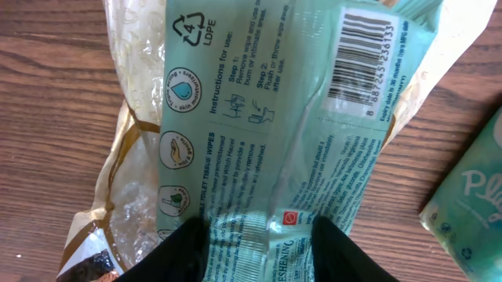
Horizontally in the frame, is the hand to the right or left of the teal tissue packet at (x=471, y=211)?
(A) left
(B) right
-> (A) left
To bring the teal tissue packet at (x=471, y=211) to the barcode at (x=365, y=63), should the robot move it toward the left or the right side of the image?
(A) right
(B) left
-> (B) left
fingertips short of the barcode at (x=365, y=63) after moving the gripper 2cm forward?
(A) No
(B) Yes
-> (A) No
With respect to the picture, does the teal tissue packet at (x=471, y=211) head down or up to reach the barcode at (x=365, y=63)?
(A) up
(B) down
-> (A) up
